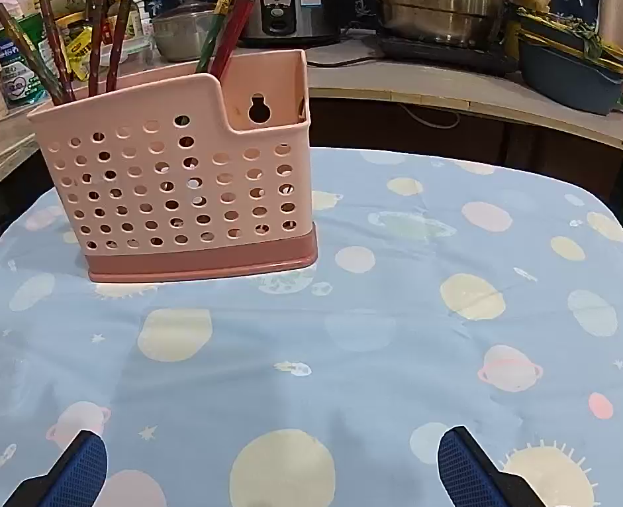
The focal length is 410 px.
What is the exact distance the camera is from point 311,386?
218 mm

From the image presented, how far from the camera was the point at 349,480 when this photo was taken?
0.17 meters

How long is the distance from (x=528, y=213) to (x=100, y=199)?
1.205ft

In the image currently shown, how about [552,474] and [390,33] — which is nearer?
[552,474]

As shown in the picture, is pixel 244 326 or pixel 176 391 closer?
pixel 176 391

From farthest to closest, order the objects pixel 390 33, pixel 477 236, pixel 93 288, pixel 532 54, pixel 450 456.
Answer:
pixel 390 33
pixel 532 54
pixel 477 236
pixel 93 288
pixel 450 456

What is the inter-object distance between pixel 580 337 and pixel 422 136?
51.8 centimetres

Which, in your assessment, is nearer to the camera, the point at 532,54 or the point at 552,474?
the point at 552,474

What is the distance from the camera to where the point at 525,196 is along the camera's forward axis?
15.11 inches

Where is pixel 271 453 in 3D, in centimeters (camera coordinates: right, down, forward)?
(-1.9, 9.9, 18.6)

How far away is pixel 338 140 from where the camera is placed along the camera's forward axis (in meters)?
0.71

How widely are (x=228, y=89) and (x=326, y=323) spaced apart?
6.91 inches

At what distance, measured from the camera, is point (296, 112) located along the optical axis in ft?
0.92

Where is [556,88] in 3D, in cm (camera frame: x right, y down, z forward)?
(44.2, -31.4, 60.4)

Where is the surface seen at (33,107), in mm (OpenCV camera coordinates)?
(-467, -279, 564)

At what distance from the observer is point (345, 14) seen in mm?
1019

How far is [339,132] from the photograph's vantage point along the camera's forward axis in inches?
27.54

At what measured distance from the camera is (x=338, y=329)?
0.25m

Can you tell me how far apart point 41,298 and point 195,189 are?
167 mm

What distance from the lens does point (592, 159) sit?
0.65 metres

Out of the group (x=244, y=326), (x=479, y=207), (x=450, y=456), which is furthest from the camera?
(x=479, y=207)

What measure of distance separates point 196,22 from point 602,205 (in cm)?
78.0

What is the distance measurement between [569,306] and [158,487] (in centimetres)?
29.6
